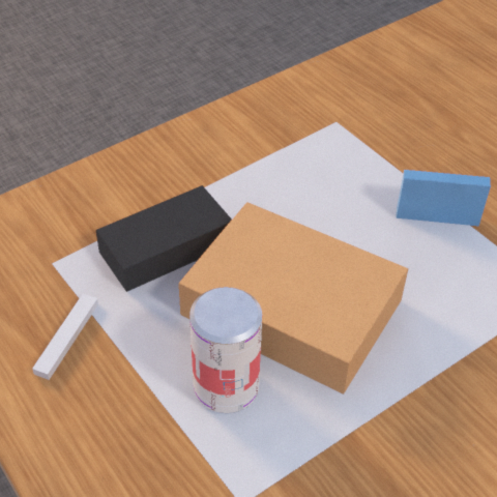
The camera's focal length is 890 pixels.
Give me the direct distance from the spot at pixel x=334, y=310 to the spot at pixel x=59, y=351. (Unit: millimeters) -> 286 mm
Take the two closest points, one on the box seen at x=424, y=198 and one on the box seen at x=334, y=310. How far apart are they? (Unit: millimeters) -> 113 mm
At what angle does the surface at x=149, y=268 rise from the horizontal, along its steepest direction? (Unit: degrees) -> 90 degrees
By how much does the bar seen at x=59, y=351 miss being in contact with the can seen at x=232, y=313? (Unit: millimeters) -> 137 mm
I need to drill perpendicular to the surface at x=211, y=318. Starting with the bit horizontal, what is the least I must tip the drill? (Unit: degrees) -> 90 degrees
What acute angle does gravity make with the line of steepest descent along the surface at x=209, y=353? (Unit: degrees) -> 0 degrees
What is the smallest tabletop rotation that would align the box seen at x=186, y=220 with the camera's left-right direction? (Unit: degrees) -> 32 degrees
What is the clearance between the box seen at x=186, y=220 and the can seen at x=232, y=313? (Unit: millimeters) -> 130 mm
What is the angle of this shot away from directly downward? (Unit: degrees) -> 43 degrees
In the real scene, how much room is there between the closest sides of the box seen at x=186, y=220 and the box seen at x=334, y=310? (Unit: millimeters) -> 4 mm
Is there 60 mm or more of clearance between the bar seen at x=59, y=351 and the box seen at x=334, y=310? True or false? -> true
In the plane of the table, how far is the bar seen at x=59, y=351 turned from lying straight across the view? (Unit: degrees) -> 69 degrees
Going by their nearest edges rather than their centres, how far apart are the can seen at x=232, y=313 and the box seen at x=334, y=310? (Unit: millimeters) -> 21 mm
